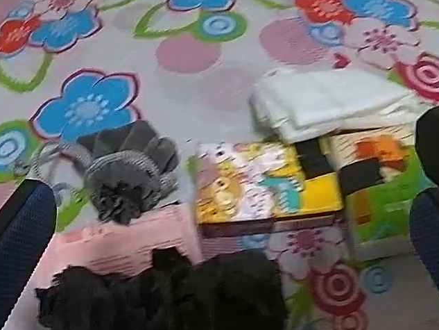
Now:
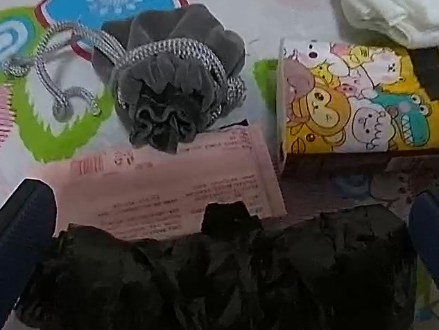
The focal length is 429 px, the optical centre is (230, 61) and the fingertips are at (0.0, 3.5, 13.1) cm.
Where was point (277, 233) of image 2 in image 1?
[192, 267]
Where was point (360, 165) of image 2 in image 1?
[254, 228]
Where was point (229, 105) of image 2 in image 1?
[165, 192]
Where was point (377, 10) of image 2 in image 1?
[269, 114]
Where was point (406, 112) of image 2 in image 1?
[284, 190]
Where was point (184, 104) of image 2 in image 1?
[129, 195]
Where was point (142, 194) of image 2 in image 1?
[108, 253]
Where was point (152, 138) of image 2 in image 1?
[113, 217]
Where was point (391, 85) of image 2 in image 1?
[276, 171]
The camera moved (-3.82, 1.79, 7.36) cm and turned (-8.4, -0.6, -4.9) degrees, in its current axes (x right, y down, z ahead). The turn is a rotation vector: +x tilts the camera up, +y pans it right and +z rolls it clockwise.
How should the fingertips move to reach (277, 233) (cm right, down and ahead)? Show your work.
Same point in image 1: (192, 267)
Lens distortion: too large to triangulate
Estimated depth ~ 10.5 cm
Right of the camera ~ 1.2 cm
Down from the camera ~ 4.5 cm
Offset = (right, down, depth) - fingertips = (1.2, 4.5, 10.5) - (0.0, 3.5, 13.1) = (1.2, 1.0, -2.6) cm
Between the fingers? maybe
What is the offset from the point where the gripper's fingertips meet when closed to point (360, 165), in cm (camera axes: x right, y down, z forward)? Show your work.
Same point in image 1: (254, 228)
Lens distortion: significant, but it mostly cancels in the depth
Without the rotation = (254, 228) rotated by (8.4, 0.6, 4.9) degrees = (246, 161)
Parallax in x = 246 - 360 = -114 px
Pixels from centre = 246 - 230 = 16 px
Depth = (focal length * move right - pixels from centre * move ahead) / parallax = (429 * (-3.82) - 16 * 7.36) / (-114) = (-1638.78 - 117.76) / (-114) = -1756.54 / (-114) = 15.4 cm
Right of the camera ~ 4.9 cm
Down from the camera ~ 3.9 cm
Offset = (right, down, depth) - fingertips = (4.9, 3.9, 15.4) - (0.0, 3.5, 13.1) = (4.9, 0.4, 2.3) cm
Between the fingers? no
